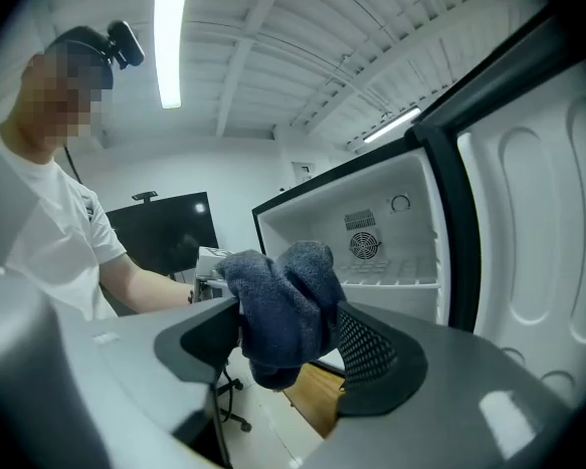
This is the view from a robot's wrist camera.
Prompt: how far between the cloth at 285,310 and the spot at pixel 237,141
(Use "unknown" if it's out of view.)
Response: I get 255 cm.

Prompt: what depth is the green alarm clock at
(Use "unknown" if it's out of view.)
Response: unknown

